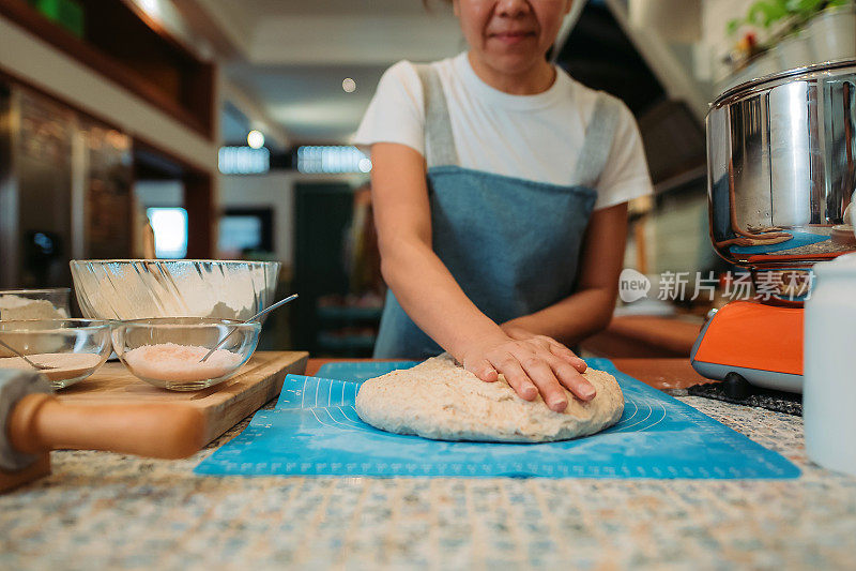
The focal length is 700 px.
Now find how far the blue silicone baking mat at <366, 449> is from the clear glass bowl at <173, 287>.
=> About 35.9cm
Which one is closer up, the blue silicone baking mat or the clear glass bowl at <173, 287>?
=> The blue silicone baking mat
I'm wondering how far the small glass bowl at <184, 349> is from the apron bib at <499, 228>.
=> About 59.4cm
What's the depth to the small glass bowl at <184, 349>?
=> About 67.8cm
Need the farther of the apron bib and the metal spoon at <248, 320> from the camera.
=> The apron bib
